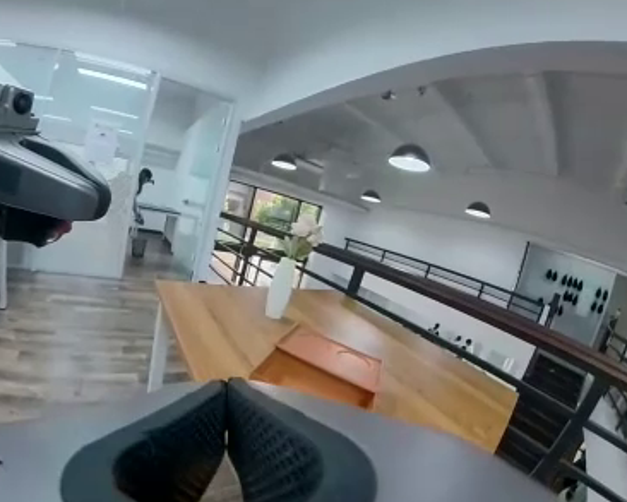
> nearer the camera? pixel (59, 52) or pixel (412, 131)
pixel (59, 52)
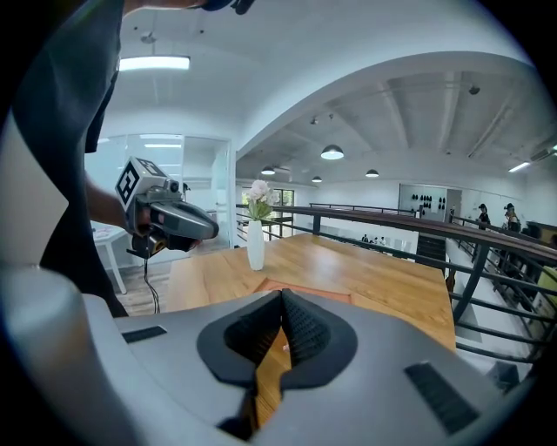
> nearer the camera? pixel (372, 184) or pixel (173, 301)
pixel (173, 301)
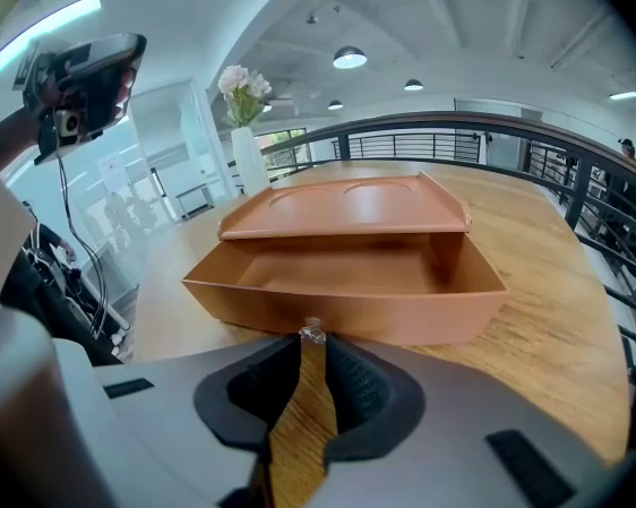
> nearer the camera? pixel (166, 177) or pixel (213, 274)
pixel (213, 274)
